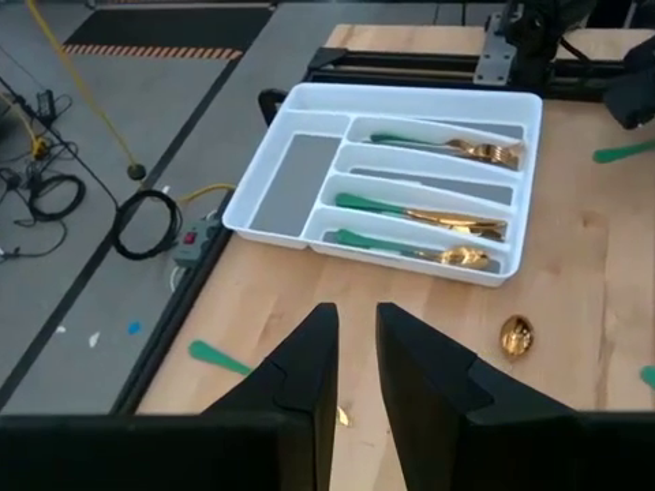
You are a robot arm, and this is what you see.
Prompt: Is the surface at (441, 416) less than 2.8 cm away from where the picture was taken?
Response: Nope.

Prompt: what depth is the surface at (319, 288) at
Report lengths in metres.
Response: Approximately 0.580 m.

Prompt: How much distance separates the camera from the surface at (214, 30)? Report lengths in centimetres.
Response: Approximately 269.7 cm.

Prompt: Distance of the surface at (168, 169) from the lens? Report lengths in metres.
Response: Approximately 2.084 m.

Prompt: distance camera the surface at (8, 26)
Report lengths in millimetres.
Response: Approximately 3328 mm.

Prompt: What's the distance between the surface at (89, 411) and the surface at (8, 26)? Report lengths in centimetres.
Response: Approximately 333.7 cm.

